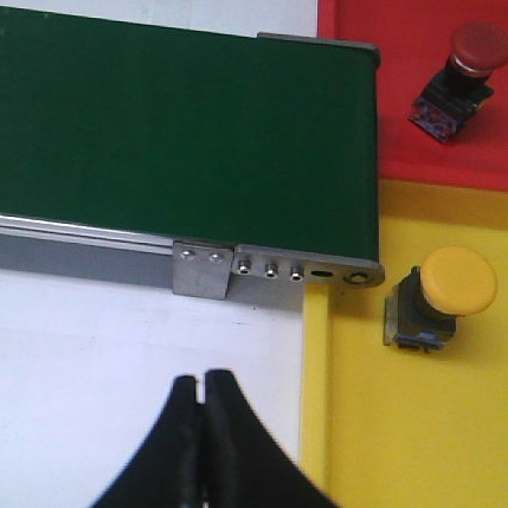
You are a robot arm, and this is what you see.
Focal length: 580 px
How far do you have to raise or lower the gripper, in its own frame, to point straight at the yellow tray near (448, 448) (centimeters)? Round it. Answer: 15 cm down
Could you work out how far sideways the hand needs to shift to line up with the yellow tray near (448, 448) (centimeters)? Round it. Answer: 14 cm to the right
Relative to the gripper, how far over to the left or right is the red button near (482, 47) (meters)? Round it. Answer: 0.17 m to the right
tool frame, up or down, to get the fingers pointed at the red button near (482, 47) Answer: up
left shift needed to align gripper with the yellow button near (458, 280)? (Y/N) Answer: N
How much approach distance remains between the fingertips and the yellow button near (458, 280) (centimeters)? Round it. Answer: 18 cm
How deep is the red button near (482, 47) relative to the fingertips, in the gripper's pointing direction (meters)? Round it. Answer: 0.29 m
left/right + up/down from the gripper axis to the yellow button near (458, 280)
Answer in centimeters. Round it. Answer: 13 cm to the right and 4 cm down
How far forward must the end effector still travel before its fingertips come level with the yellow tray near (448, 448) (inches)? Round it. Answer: 7 in
